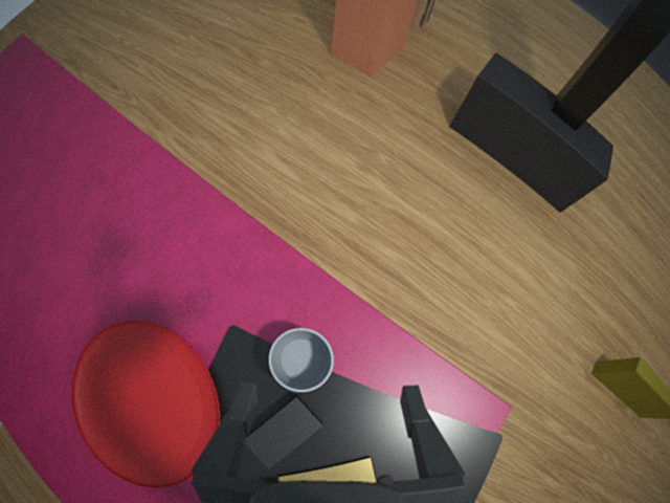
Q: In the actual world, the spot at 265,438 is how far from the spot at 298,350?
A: 0.144 m
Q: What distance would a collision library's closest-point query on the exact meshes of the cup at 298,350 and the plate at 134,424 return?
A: 0.099 m
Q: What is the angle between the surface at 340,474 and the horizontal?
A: 0°
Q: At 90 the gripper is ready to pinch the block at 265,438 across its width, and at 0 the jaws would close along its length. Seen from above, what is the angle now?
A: 42°
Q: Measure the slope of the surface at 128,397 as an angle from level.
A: 0°
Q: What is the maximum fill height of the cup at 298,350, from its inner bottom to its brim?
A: 0.057 m
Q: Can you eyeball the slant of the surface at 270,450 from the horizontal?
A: 0°
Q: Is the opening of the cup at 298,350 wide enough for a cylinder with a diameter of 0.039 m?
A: Yes
